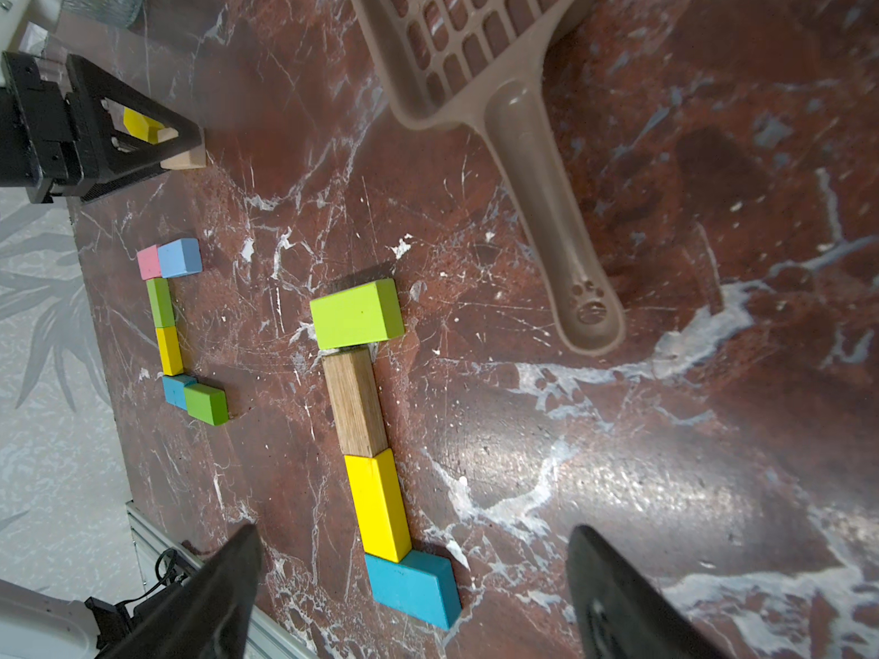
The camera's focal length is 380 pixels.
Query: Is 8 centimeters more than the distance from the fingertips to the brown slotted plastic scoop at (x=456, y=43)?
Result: No.
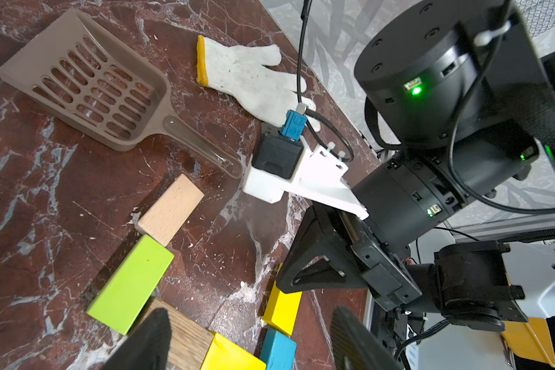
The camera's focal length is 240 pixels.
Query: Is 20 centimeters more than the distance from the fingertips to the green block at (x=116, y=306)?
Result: Yes.
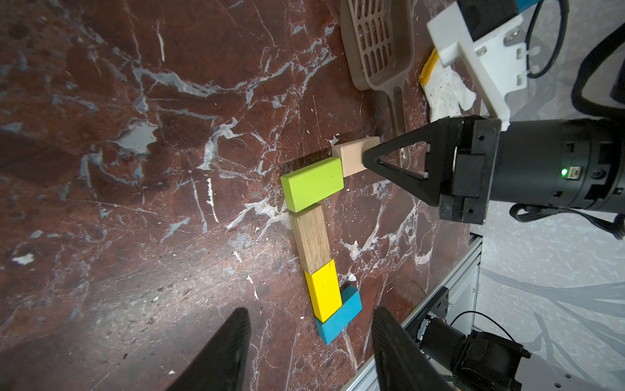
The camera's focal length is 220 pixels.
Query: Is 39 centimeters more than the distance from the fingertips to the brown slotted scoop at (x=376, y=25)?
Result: Yes.
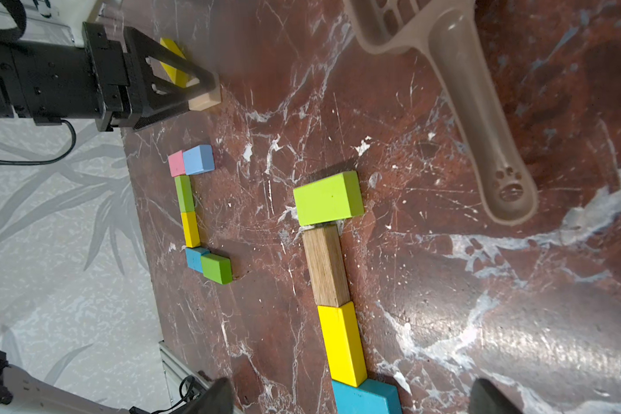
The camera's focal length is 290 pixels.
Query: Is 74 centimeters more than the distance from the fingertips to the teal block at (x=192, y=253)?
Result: Yes.
